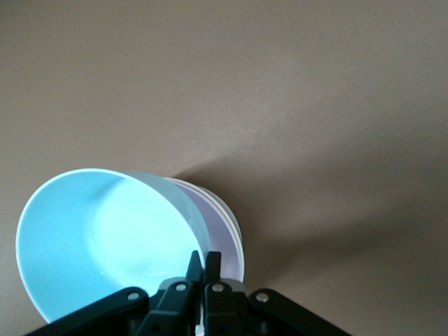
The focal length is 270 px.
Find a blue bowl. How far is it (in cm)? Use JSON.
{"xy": [105, 239], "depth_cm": 19.3}
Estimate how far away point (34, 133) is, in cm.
28.6
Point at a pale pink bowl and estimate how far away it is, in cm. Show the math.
Position in the image: (222, 241)
Opposite edges: (193, 185), (244, 274)
Apparent span = √((244 − 193)² + (274 − 185)²) = 103 px
Actual span ≈ 8.3 cm
Depth = focal length × actual span / apparent span = 270 × 8.3 / 103 = 21.8 cm
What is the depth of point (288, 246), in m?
0.221
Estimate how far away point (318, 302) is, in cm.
21.8
